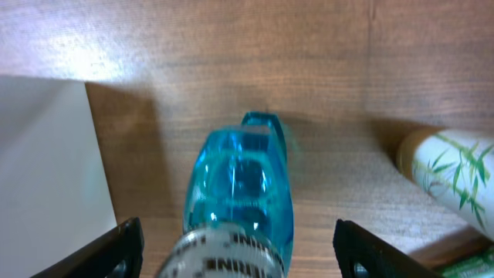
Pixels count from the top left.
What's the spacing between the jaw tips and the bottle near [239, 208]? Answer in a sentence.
The Euclidean distance from the gripper fingertips to the bottle near [239, 208] is 13 millimeters.
